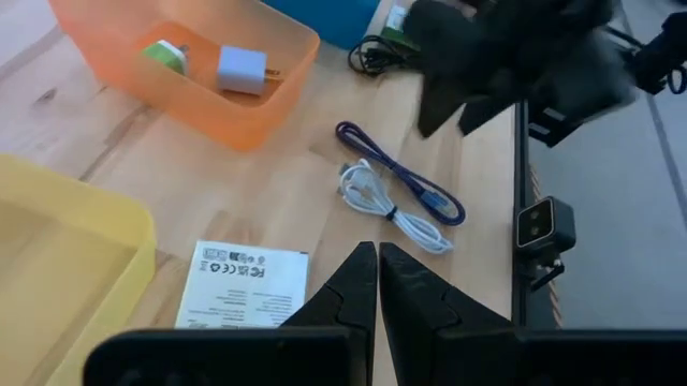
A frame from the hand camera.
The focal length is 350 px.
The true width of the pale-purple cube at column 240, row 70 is 1.7 inches.
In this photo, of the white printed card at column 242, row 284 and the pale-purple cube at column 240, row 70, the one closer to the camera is the white printed card.
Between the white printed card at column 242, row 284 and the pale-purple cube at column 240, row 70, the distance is 7.9 inches.
